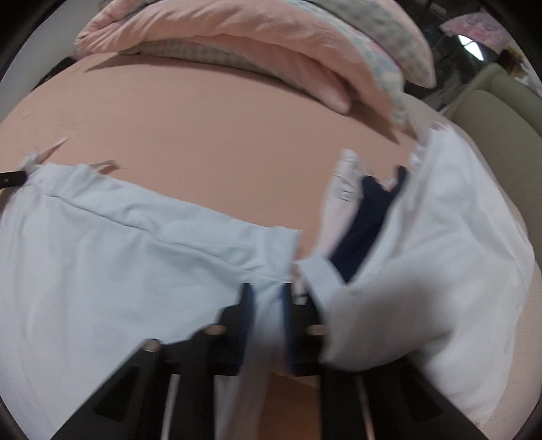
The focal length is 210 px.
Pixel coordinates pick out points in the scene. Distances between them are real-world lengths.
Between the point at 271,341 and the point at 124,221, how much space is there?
0.390 feet

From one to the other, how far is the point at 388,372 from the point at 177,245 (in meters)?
0.121

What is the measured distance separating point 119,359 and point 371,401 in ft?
0.395

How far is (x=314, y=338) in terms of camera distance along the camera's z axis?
2.79 inches

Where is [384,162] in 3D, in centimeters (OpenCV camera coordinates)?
(14.0, -8.9, 22.1)

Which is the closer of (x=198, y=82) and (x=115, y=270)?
(x=115, y=270)

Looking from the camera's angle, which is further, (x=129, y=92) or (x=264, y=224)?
(x=129, y=92)

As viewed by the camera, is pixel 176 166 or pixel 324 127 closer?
pixel 176 166

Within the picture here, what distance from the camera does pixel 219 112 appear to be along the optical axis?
19.7 centimetres

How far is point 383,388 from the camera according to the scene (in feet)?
0.146

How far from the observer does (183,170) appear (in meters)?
0.145

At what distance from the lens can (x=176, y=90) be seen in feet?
0.707

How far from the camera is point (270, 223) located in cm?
13.8

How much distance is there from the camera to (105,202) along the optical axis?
0.114 m

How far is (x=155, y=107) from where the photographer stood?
0.186 m

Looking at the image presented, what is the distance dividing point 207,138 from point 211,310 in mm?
146

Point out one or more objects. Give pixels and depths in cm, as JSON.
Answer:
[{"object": "pale blue garment", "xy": [102, 257], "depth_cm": 9.9}]

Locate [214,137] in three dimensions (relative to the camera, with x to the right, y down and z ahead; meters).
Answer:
(-0.052, -0.089, 0.172)
